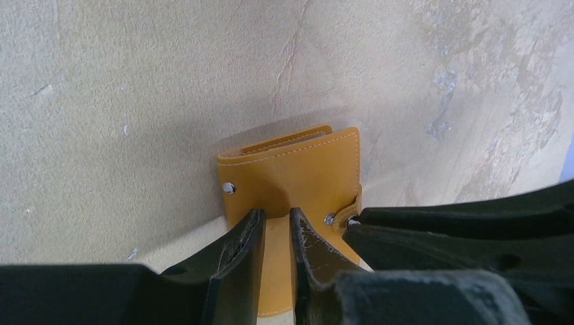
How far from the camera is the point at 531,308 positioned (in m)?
0.09

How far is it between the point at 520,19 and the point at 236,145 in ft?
0.95

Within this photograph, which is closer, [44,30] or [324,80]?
[44,30]

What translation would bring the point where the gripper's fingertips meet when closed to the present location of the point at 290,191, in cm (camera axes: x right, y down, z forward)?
(0.7, -1.1, 0.4)

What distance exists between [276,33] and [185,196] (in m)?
0.09

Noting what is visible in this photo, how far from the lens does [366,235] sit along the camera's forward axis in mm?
150

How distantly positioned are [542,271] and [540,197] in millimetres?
43

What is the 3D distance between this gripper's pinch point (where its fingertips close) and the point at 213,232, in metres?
0.04

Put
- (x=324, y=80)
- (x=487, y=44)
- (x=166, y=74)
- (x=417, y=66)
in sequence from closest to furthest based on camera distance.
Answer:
1. (x=166, y=74)
2. (x=324, y=80)
3. (x=417, y=66)
4. (x=487, y=44)

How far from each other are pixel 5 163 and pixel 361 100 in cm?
17.2

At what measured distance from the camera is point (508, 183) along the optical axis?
0.36 meters

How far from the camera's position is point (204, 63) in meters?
0.13

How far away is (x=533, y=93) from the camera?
320 mm

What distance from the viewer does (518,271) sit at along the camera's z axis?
0.308 feet

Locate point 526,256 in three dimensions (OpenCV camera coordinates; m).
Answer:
(0.080, 0.031, 0.097)

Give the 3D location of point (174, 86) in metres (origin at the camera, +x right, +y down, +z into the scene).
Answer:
(-0.050, -0.034, 0.124)

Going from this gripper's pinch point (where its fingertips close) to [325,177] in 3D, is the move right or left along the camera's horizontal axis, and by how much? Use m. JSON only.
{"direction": "right", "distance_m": 0.027}

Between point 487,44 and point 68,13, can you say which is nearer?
point 68,13

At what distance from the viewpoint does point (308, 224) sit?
0.12 meters

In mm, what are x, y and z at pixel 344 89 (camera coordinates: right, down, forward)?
(32, -46, 174)

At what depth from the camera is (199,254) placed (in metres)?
0.09

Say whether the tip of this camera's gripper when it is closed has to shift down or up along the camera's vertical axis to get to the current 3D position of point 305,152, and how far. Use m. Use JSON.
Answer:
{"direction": "up", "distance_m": 0.031}

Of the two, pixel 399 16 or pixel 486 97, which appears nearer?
pixel 399 16

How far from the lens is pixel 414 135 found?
225 mm

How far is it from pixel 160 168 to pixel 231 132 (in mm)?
37

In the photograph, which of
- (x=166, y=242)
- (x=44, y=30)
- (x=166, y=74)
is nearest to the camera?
(x=44, y=30)

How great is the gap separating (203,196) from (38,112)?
0.237 feet
